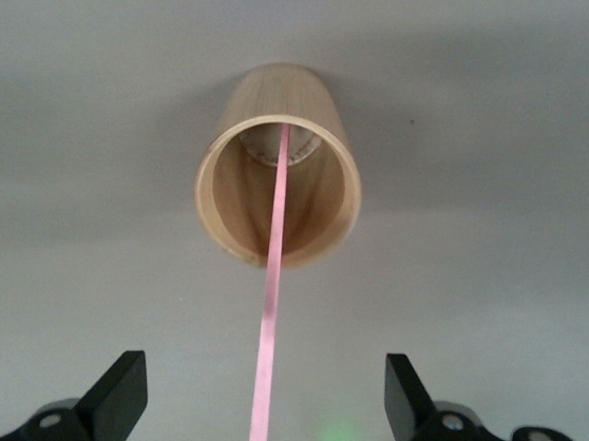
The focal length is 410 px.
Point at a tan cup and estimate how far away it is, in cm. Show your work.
Location: (279, 94)
Opposite edges: (216, 138), (360, 203)
Apparent span = √((360 − 216)² + (203 − 138)²) = 158 px
True span ≈ 7.2 cm
Distance from the camera = focal length × true span ÷ apparent span = 410 × 7.2 ÷ 158 = 18.7 cm
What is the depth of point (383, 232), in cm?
35.3
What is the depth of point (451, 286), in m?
0.388
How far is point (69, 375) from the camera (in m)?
0.435
